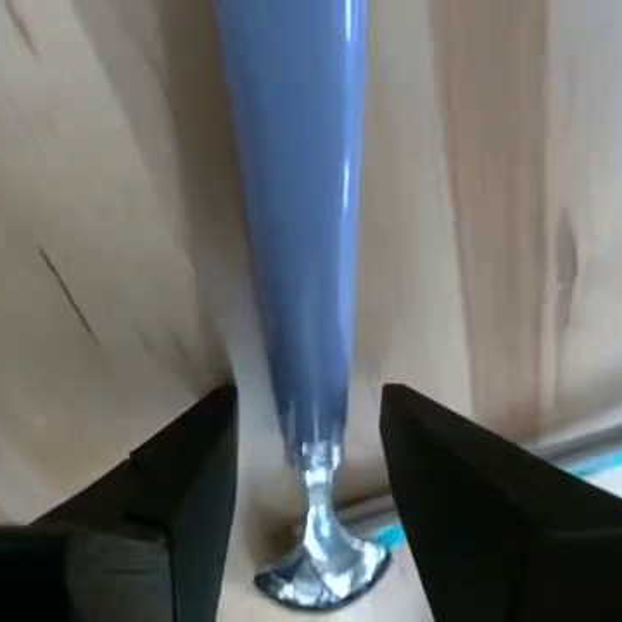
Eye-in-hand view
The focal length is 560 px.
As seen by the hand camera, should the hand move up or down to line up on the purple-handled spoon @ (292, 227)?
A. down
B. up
B. up
